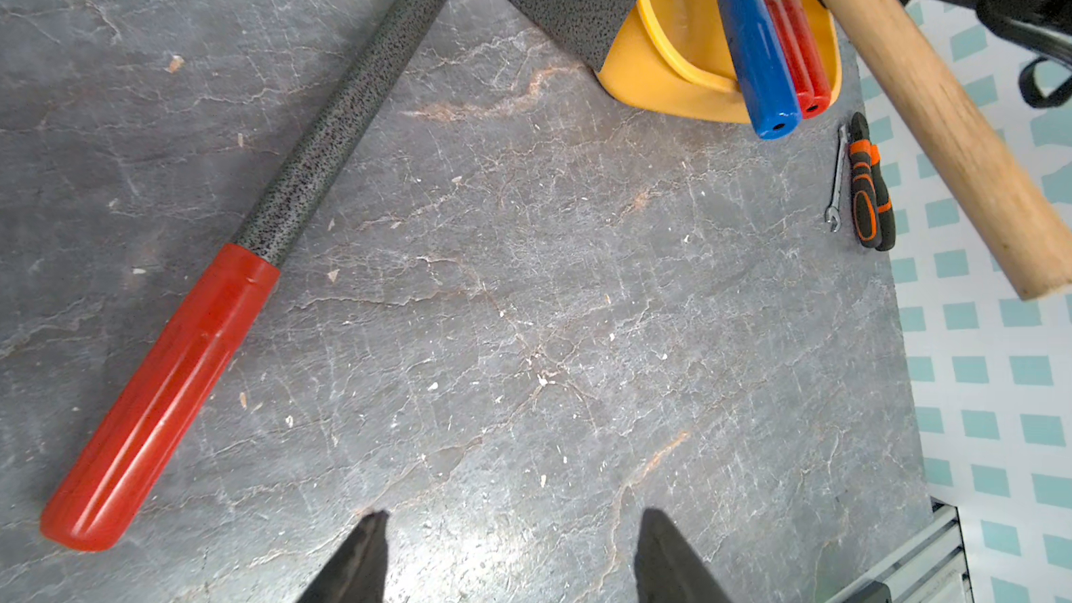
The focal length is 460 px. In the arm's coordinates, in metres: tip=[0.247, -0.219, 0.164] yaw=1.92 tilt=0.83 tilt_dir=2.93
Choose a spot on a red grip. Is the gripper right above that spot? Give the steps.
Red grip: pixel (91, 511)
Going straight down, the gripper lands at: (353, 458)
Offset right in the image ≈ -0.093 m
Offset up in the image ≈ -0.008 m
Image right, in the arm's axes = (cos(yaw), sin(yaw)) = (cos(1.92), sin(1.92)) = (-0.342, 0.940)
Image up, in the arm's axes = (-sin(yaw), cos(yaw)) = (-0.940, -0.342)
Move = offset right × image right + offset up × image up = -0.093 × (-0.342, 0.940) + (-0.008) × (-0.940, -0.342) = (0.039, -0.085) m
Target = tip + move = (0.247, -0.219) + (0.039, -0.085) = (0.286, -0.304) m
Distance to move = √(0.039² + (-0.085)²) = 0.094 m
Lined up (within 0.02 m)? 0.094 ≥ 0.02, so no
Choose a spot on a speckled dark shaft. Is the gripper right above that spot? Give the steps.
Speckled dark shaft: pixel (294, 194)
Going straight down, the gripper lands at: (353, 458)
Offset right in the image ≈ -0.038 m
Offset up in the image ≈ 0.111 m
Image right, in the arm's axes = (cos(yaw), sin(yaw)) = (cos(1.92), sin(1.92)) = (-0.342, 0.940)
Image up, in the arm's axes = (-sin(yaw), cos(yaw)) = (-0.940, -0.342)
Move = offset right × image right + offset up × image up = -0.038 × (-0.342, 0.940) + 0.111 × (-0.940, -0.342) = (-0.091, -0.074) m
Target = tip + move = (0.247, -0.219) + (-0.091, -0.074) = (0.156, -0.293) m
Distance to move = √((-0.091)² + (-0.074)²) = 0.117 m
Lined up (within 0.02 m)? 0.117 ≥ 0.02, so no
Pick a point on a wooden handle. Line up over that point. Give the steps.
Wooden handle: pixel (1040, 254)
Going straight down, the gripper lands at: (353, 458)
Offset right in the image ≈ 0.219 m
Offset up in the image ≈ 0.079 m
Image right, in the arm's axes = (cos(yaw), sin(yaw)) = (cos(1.92), sin(1.92)) = (-0.342, 0.940)
Image up, in the arm's axes = (-sin(yaw), cos(yaw)) = (-0.940, -0.342)
Move = offset right × image right + offset up × image up = 0.219 × (-0.342, 0.940) + 0.079 × (-0.940, -0.342) = (-0.149, 0.179) m
Target = tip + move = (0.247, -0.219) + (-0.149, 0.179) = (0.098, -0.040) m
Distance to move = √((-0.149)² + 0.179²) = 0.233 m
Lined up already (within 0.02 m)? 0.233 ≥ 0.02, so no
